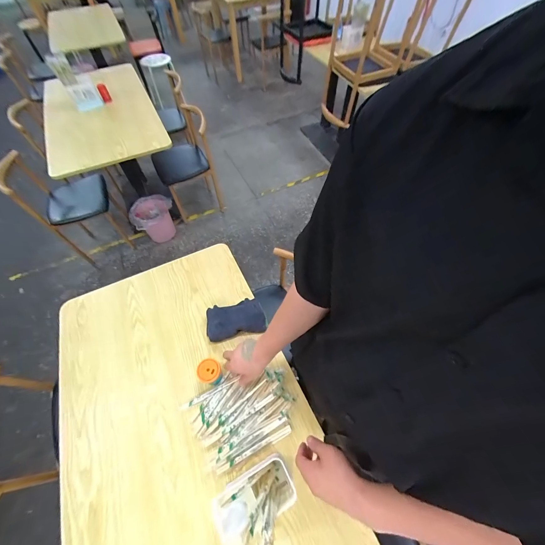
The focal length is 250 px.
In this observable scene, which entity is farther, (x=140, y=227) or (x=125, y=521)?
(x=140, y=227)

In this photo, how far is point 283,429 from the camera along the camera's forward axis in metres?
0.616

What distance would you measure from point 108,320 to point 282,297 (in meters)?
0.671

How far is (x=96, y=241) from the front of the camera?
1724 millimetres

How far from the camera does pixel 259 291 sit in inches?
46.06

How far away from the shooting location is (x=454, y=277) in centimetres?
20.4

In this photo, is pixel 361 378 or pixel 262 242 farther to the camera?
pixel 262 242

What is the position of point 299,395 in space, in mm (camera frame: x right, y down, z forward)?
(72, 327, 667)

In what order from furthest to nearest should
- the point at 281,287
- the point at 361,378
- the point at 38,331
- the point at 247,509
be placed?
1. the point at 38,331
2. the point at 281,287
3. the point at 247,509
4. the point at 361,378

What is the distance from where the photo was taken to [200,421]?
62.7 centimetres

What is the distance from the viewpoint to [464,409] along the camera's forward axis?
8.87 inches

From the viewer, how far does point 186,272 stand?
0.887m

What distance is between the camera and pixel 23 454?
1144 millimetres

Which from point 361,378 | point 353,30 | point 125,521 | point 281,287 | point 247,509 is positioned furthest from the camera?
point 353,30

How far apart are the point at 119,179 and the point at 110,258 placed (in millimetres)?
622

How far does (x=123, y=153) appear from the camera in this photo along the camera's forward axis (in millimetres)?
1210

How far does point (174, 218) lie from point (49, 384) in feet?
4.081

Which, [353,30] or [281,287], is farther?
[353,30]

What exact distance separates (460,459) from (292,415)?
45.3cm

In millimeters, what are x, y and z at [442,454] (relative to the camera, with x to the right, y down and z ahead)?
(176, 189, 260)

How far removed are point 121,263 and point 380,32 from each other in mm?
2182

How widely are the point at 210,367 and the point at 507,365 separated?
0.592 metres

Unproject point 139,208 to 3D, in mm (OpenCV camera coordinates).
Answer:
(-885, -423, 1662)
